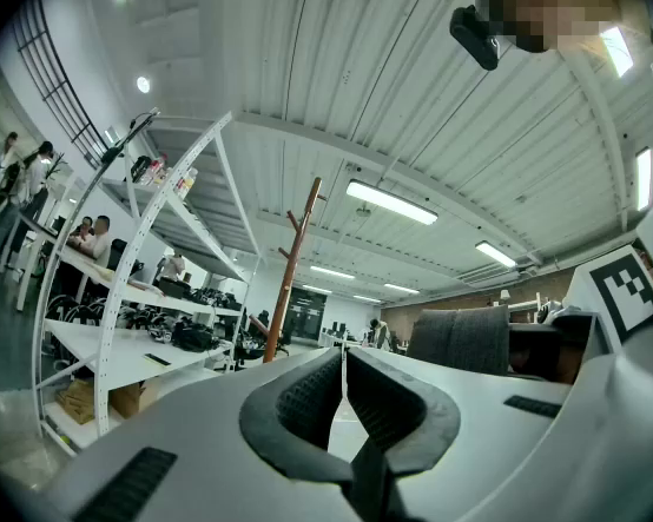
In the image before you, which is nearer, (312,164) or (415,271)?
(312,164)

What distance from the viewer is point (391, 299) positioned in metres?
4.97

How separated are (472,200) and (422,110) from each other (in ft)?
4.76

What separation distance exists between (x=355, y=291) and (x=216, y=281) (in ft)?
11.85

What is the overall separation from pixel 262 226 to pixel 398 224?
2873 millimetres

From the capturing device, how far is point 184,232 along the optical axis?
3.263ft

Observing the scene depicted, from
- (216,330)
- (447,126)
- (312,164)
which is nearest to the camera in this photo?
(447,126)

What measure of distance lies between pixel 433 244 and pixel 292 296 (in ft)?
13.68

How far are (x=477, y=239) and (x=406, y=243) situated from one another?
4.497 feet

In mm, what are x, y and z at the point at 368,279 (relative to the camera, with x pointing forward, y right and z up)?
(4829, 1158, -527)

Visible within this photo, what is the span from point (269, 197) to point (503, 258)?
4.25 meters

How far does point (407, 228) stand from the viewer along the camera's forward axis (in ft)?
9.42

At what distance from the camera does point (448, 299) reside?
171.08 inches

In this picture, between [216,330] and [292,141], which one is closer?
[292,141]

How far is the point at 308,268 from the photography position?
5.09 m

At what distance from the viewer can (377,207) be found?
2584 mm

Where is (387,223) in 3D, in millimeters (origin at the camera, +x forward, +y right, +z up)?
(2893, 1029, 651)

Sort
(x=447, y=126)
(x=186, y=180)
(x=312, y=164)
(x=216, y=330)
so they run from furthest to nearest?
(x=216, y=330)
(x=312, y=164)
(x=447, y=126)
(x=186, y=180)

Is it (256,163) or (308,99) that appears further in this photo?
(256,163)

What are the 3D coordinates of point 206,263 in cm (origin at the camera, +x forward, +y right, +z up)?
(166.1, -122.3, -2.1)

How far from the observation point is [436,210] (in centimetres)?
225.7

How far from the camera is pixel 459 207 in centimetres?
188.2

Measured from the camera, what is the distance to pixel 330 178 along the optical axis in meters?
2.27
